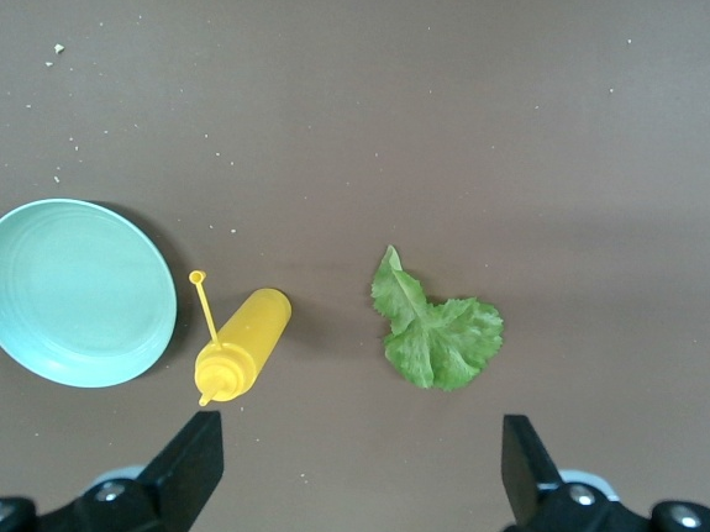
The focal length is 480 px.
- If the arm must grab whichever item is horizontally nearer the left edge of the image, which does it take, the leaf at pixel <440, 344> or the yellow plastic squeeze bottle at pixel <229, 365>?
(A) the leaf
(B) the yellow plastic squeeze bottle
- B
- Turning the picture a quarter turn counterclockwise, is the yellow plastic squeeze bottle at pixel <229, 365> then above or below the leaf?
(A) above
(B) below
- B
